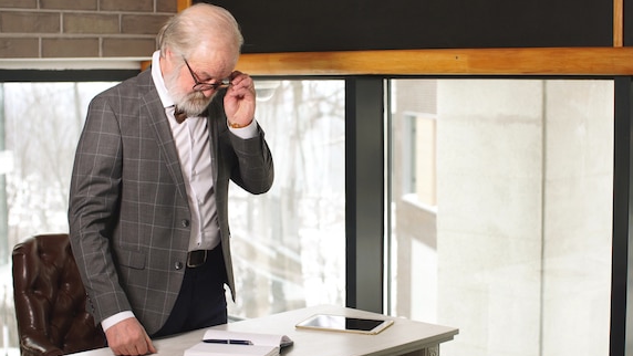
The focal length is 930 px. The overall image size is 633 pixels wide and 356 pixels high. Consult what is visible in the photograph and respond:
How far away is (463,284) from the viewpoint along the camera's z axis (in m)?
3.75

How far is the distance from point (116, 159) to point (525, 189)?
1.56 meters

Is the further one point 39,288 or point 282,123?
point 282,123

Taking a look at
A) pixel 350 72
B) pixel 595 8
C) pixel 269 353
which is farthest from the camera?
pixel 350 72

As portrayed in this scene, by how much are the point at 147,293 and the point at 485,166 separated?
146 centimetres

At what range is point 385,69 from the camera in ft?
11.7

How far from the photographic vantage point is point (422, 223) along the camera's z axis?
385 centimetres

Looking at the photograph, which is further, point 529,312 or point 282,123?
point 282,123

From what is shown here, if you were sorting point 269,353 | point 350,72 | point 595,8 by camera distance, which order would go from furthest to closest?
point 350,72 > point 595,8 > point 269,353

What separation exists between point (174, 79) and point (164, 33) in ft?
0.51

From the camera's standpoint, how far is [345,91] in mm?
3808

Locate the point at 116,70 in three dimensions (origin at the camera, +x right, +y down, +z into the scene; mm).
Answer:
(-948, -512, 4400)

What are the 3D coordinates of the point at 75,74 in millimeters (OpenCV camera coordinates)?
(-1123, -483, 4326)

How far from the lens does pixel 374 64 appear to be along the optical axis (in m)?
3.59

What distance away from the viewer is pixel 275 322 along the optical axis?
2995mm

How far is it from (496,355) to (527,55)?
1.21m

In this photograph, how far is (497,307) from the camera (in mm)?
3623

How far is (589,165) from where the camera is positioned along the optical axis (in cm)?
329

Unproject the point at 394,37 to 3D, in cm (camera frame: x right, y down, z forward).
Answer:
(30, -54, 353)

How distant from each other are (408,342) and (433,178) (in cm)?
114

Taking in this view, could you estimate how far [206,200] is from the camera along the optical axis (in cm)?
296

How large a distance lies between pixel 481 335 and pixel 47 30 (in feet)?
7.37
